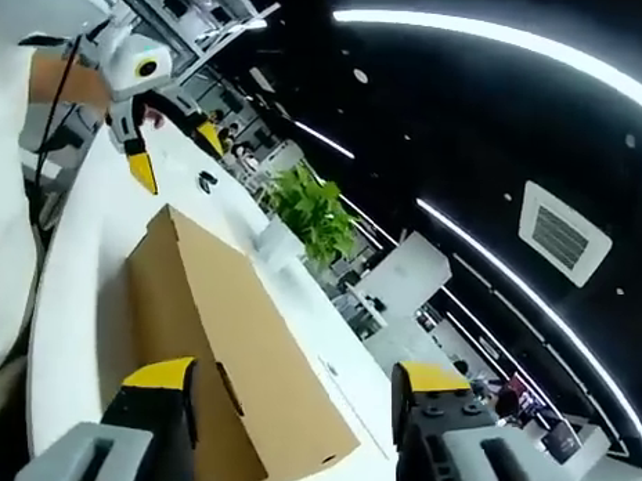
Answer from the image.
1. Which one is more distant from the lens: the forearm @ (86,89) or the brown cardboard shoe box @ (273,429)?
forearm
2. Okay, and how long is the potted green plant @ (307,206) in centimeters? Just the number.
34.5
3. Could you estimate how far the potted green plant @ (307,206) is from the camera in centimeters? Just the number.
87.6
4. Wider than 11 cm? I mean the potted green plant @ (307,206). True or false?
true
